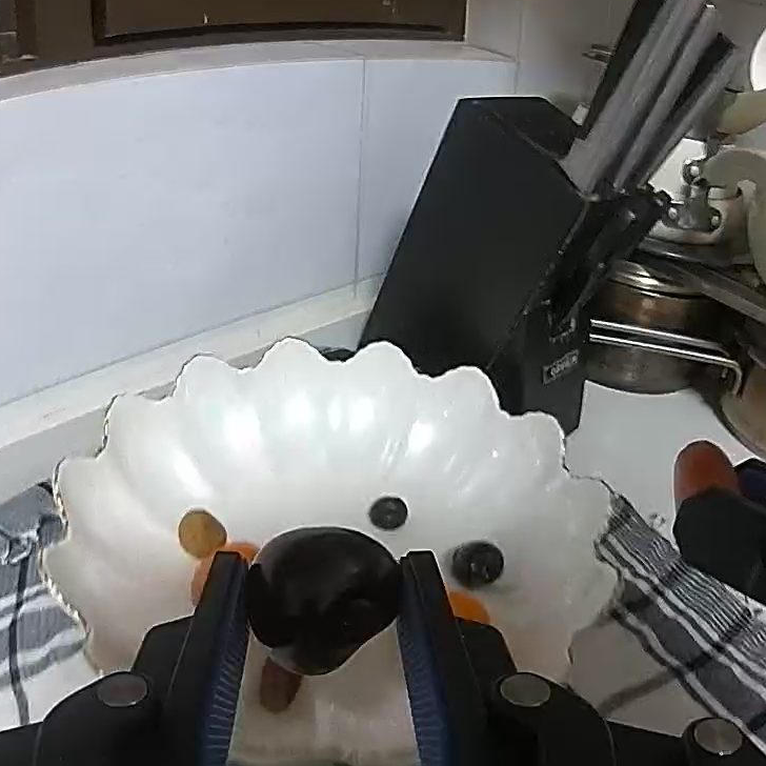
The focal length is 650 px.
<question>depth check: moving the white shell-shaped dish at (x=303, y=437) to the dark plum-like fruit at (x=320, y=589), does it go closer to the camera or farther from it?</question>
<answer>closer</answer>
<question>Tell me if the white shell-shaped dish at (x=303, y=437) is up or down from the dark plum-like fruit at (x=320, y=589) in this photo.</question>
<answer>up</answer>
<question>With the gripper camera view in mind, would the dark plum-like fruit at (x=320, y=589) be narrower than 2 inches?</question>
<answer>Yes.</answer>
